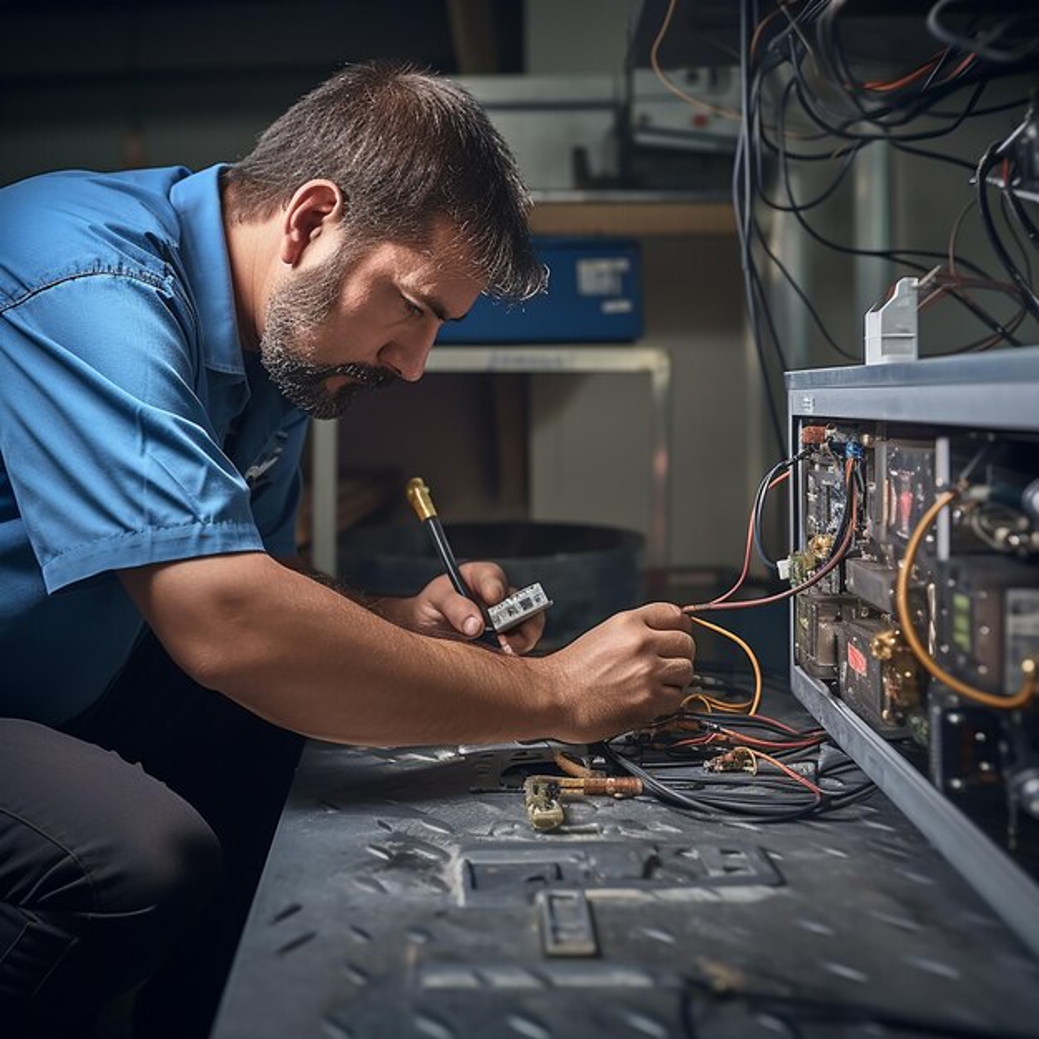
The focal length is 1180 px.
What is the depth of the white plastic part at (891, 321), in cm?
98.8
